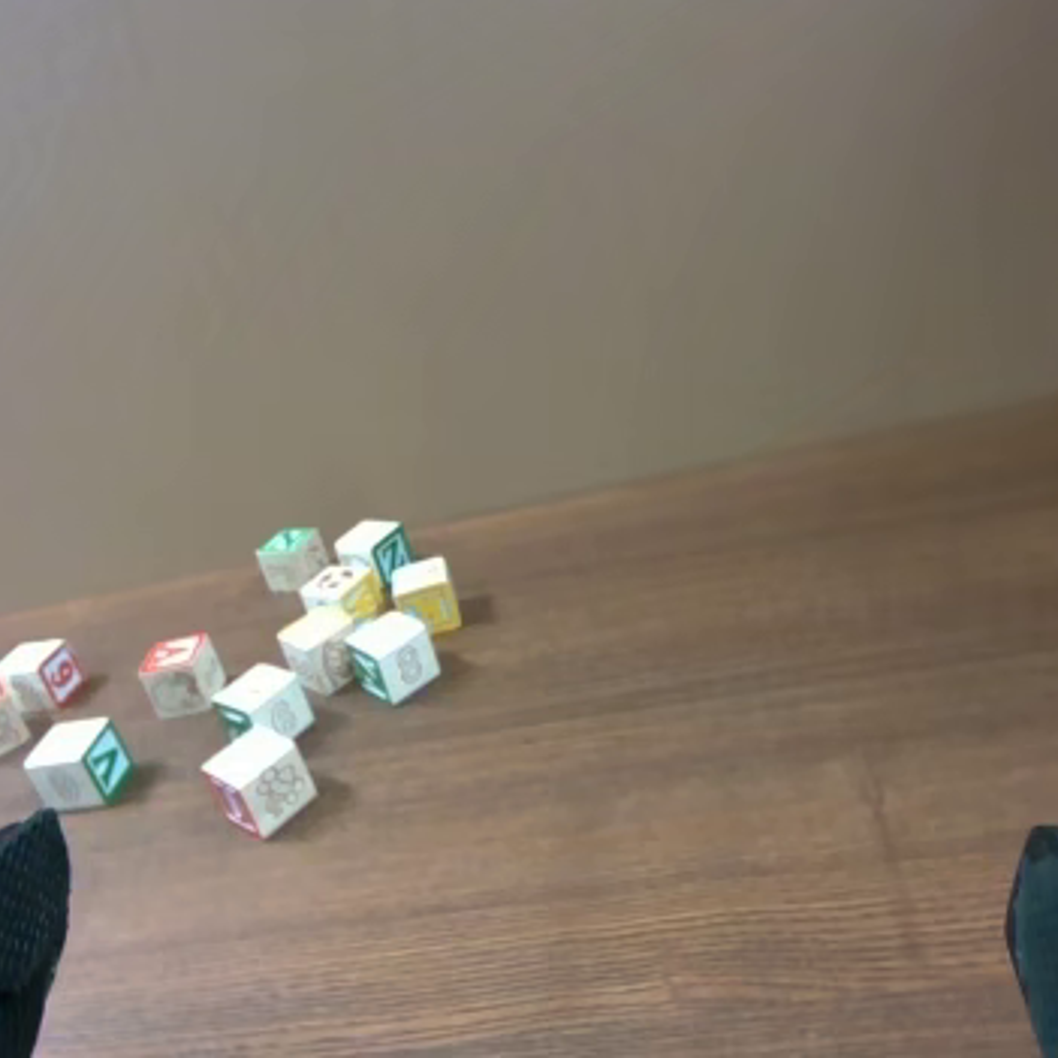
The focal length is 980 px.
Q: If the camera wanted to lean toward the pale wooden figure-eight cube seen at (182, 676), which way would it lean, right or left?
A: left
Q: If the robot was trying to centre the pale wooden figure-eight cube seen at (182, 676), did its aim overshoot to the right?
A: yes
